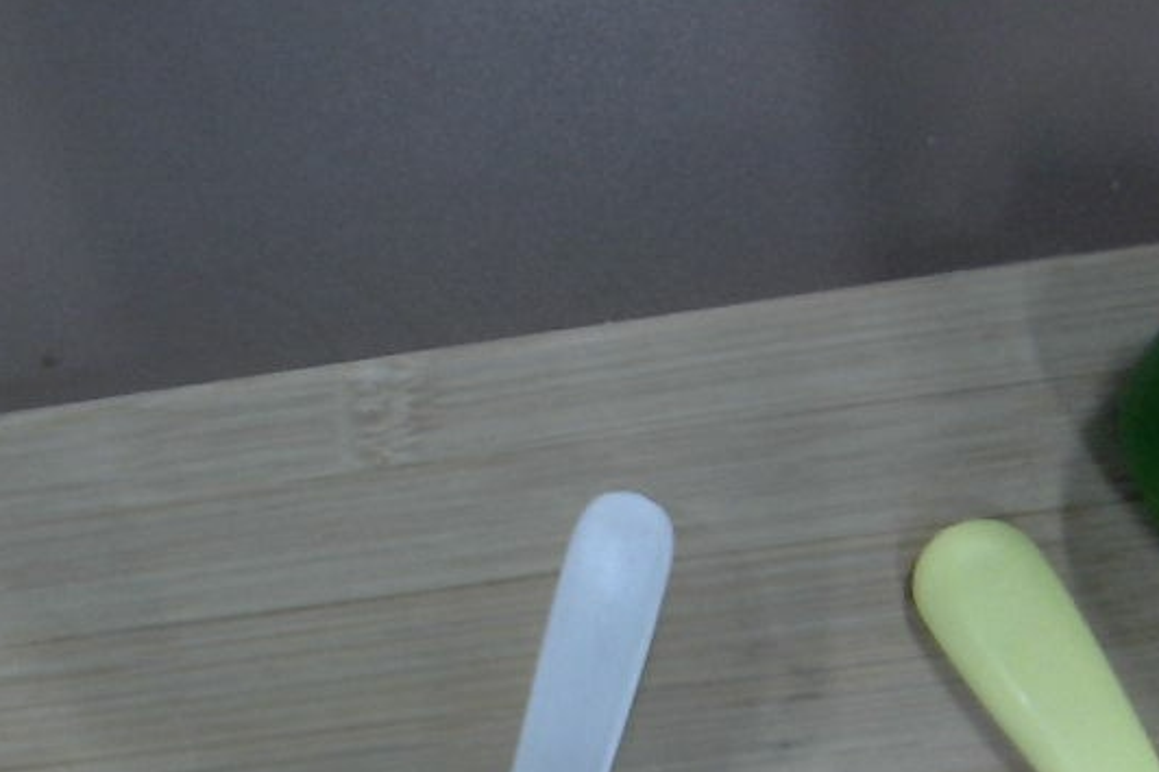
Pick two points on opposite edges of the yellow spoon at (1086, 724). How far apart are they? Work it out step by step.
Actual size ≈ 1.9 cm
Opposite edges: (1028, 766), (1126, 697)
Size in pixels = √((1126 − 1028)² + (766 − 697)²) = 120 px
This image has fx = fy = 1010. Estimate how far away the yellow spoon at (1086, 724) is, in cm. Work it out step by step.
Depth = focal length × actual size ÷ size in pixels = 1010 × 1.9 ÷ 120 = 16.0 cm
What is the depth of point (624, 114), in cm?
18.7
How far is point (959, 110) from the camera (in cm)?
18.4
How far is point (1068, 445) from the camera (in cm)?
17.1
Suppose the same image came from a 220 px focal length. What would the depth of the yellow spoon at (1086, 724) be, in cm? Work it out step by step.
Depth = focal length × actual size ÷ size in pixels = 220 × 1.9 ÷ 120 = 3.5 cm
